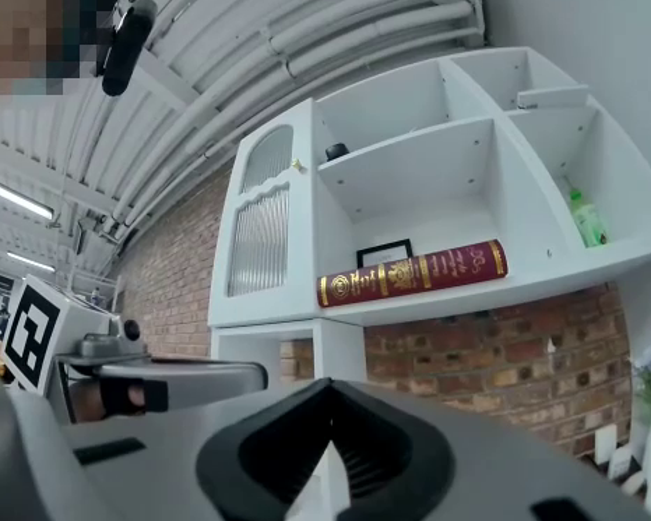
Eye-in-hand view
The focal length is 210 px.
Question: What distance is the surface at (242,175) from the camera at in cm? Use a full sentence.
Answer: Measured from the camera, the surface at (242,175) is 60.8 cm away.

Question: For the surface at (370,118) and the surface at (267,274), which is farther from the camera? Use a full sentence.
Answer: Of the surface at (370,118) and the surface at (267,274), the camera is farther from the surface at (370,118).

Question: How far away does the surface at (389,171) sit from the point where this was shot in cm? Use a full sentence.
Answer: Along the camera's viewing axis, the surface at (389,171) is 46.5 cm out.

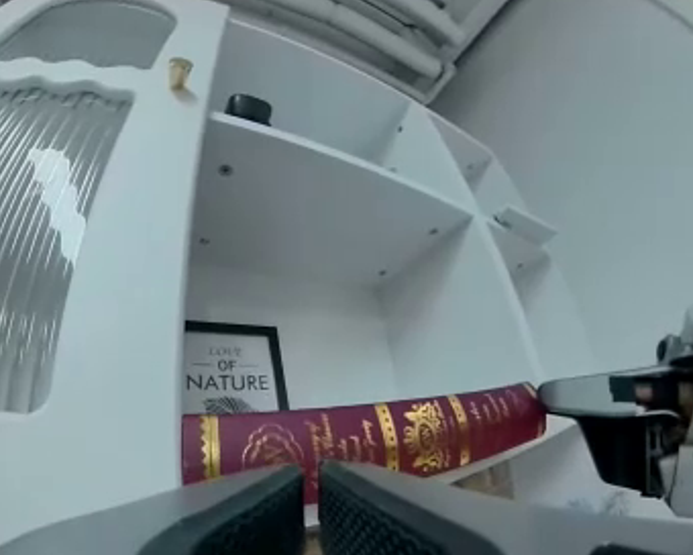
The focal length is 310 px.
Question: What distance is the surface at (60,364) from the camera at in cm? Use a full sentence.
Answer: Measured from the camera, the surface at (60,364) is 9.6 cm away.

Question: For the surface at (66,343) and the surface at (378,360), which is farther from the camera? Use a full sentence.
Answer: Of the surface at (66,343) and the surface at (378,360), the camera is farther from the surface at (378,360).

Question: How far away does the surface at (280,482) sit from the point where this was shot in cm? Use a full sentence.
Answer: Along the camera's viewing axis, the surface at (280,482) is 8.4 cm out.

